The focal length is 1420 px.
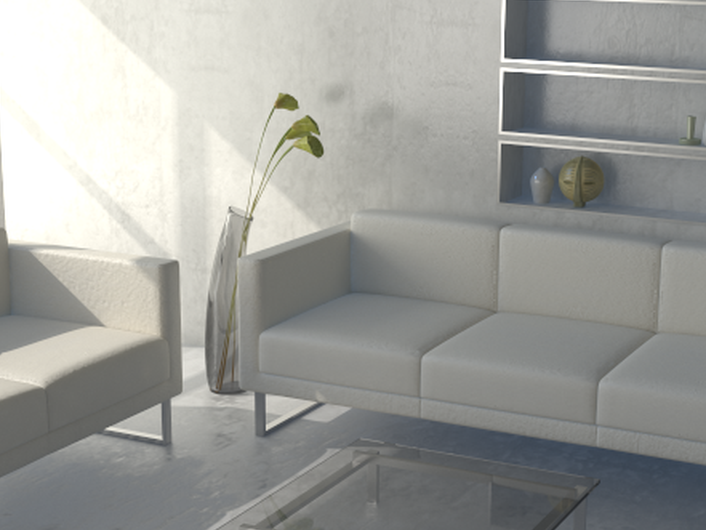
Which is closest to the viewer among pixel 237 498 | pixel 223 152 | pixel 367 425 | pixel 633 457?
pixel 237 498

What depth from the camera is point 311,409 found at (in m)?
4.95

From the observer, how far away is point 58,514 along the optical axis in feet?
13.3

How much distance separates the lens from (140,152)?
570 centimetres

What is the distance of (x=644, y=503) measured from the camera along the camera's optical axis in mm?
4084

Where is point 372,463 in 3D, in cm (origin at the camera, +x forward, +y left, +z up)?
(389, -5, -54)

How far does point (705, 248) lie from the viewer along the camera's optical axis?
4454 millimetres

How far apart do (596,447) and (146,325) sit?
1487 mm

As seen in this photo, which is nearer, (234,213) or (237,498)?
(237,498)

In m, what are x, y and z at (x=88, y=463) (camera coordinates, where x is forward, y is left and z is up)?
(4.45, 0.80, -0.61)

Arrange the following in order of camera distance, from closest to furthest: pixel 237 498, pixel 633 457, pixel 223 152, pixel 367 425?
pixel 237 498 → pixel 633 457 → pixel 367 425 → pixel 223 152

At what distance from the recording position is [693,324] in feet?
14.8

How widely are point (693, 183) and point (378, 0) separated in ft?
4.23

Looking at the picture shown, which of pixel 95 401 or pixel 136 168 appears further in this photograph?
pixel 136 168

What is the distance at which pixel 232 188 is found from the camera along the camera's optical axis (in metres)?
5.52

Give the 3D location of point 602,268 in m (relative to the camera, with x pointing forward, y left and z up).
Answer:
(4.61, -0.82, -0.01)

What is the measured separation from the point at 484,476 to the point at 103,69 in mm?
2681

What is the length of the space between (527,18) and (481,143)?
0.49 meters

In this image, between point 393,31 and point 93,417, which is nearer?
point 93,417

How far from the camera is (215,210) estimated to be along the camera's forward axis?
18.3ft

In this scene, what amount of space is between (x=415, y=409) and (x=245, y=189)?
1471 mm

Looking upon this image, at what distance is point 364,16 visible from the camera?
5.12 m

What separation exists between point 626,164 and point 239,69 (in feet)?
4.93
